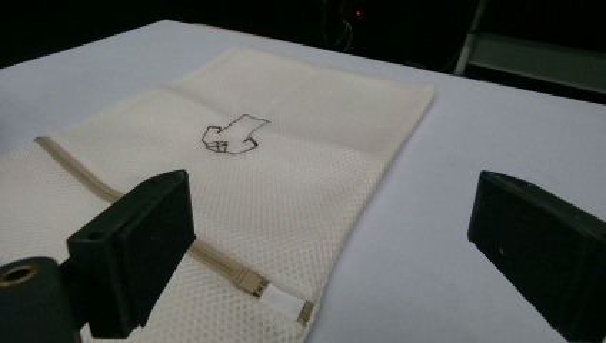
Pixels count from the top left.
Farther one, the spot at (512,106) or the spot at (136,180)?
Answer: the spot at (512,106)
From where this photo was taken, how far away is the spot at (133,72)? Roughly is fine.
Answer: 418 millimeters
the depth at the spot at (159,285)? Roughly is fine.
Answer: 74 millimeters
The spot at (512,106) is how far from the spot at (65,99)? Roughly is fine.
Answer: 513 millimeters
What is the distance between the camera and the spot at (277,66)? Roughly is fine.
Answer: 419 millimeters
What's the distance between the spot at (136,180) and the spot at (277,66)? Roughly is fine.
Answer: 246 millimeters
